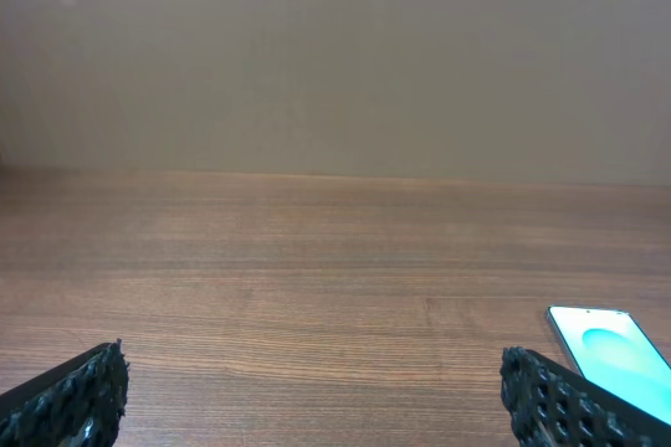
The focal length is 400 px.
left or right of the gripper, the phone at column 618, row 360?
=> right
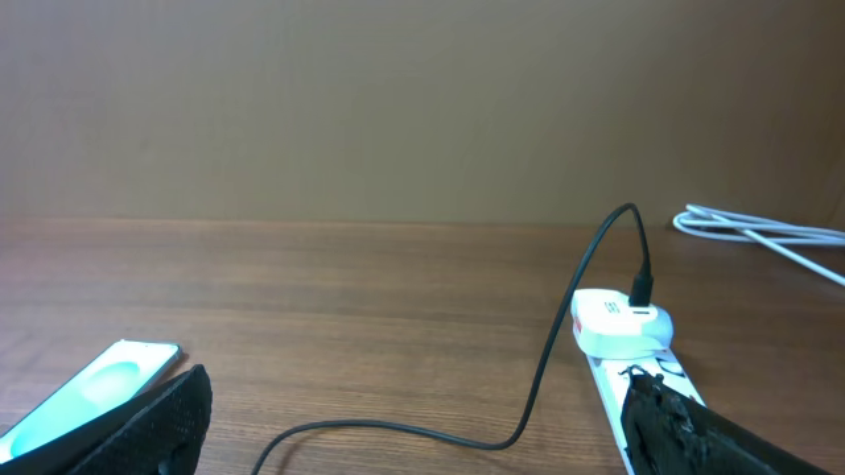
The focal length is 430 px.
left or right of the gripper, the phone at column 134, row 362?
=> left
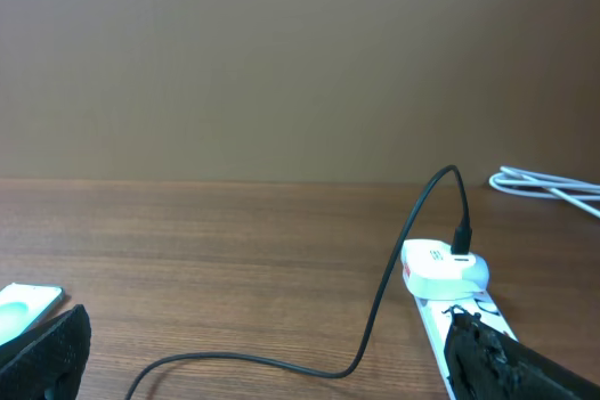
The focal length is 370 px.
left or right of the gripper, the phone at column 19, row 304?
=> left
